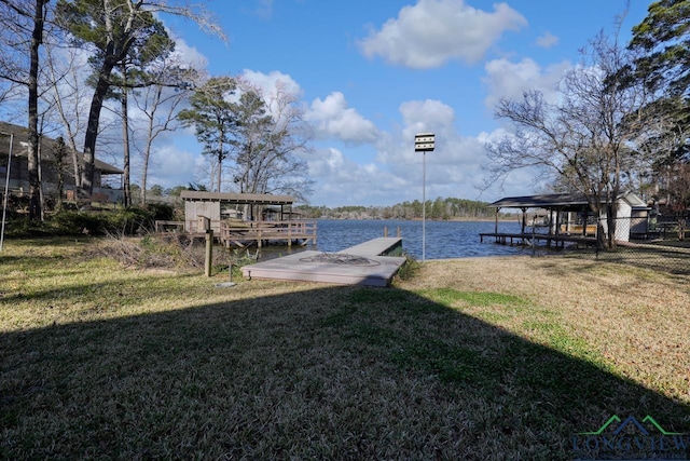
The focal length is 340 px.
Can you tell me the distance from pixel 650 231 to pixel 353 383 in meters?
28.3

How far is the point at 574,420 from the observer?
2.15m

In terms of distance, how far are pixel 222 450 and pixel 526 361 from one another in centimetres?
258

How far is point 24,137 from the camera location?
2414cm

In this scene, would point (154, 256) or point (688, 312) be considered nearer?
point (688, 312)

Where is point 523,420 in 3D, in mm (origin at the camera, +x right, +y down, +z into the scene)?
(1136, 1208, 2146)

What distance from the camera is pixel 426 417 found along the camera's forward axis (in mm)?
2150

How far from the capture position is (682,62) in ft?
56.2

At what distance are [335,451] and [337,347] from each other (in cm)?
143

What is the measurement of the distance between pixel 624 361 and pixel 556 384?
0.99m

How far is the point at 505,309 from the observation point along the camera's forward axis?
4.76m

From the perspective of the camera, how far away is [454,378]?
8.81 feet

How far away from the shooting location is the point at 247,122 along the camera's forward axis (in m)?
27.5

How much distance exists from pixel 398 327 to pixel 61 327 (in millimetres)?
3747

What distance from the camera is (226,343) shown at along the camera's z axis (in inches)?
132

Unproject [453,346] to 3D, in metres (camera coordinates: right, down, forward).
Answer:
(1.07, 1.14, 3.33)

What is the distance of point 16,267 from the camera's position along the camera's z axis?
22.1ft

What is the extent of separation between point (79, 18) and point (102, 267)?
13.2 meters

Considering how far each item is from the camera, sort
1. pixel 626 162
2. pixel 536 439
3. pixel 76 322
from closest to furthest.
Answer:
pixel 536 439
pixel 76 322
pixel 626 162

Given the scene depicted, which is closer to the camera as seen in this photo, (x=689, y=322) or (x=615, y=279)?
(x=689, y=322)

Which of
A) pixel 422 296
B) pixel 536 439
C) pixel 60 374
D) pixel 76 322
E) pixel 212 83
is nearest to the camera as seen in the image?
pixel 536 439

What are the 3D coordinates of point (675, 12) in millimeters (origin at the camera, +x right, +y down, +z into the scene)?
(16612, -10948, 16953)

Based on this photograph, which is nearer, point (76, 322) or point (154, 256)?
point (76, 322)
